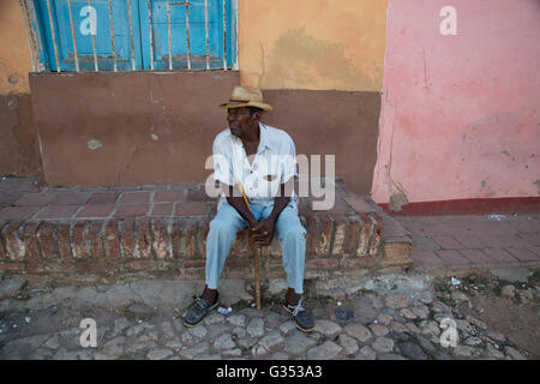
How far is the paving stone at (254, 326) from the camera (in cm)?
230.7
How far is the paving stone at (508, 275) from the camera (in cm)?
292.6
